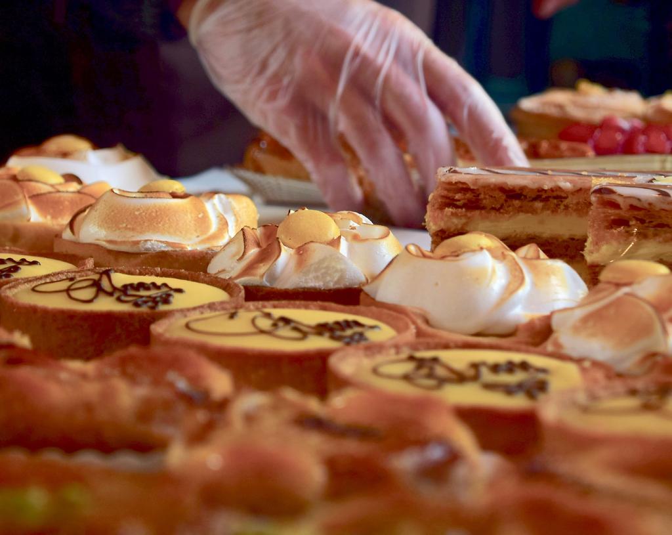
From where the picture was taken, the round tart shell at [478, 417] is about 36.6 centimeters away.
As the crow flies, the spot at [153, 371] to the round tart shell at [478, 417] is 9.1 centimeters.
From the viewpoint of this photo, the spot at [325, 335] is 42.7 centimeters away.
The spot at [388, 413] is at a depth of 35.0 centimeters.
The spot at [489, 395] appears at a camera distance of 37.6 centimeters.
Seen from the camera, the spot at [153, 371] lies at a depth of 37.1 centimeters.
